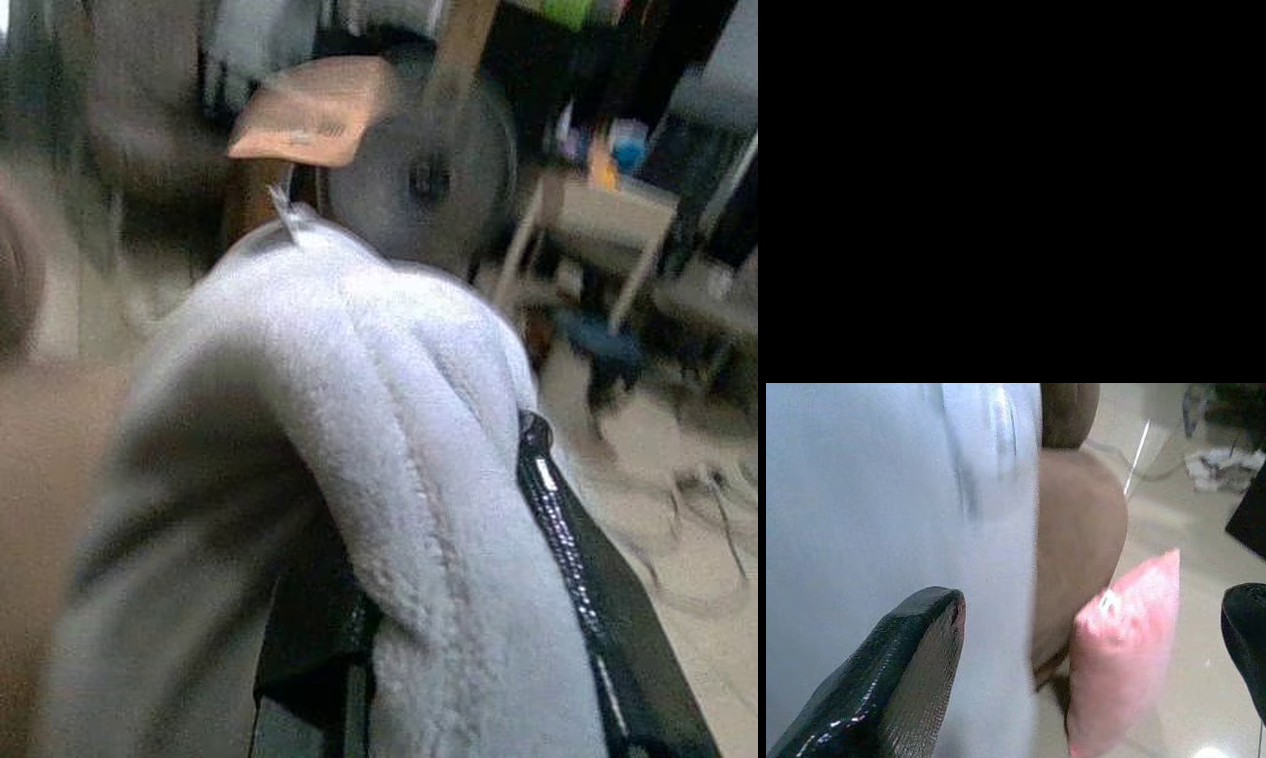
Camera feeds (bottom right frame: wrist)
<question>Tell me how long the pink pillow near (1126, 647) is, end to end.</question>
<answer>Approximately 38.0 cm.</answer>
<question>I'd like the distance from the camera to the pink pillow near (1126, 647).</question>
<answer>Approximately 61.2 cm.</answer>
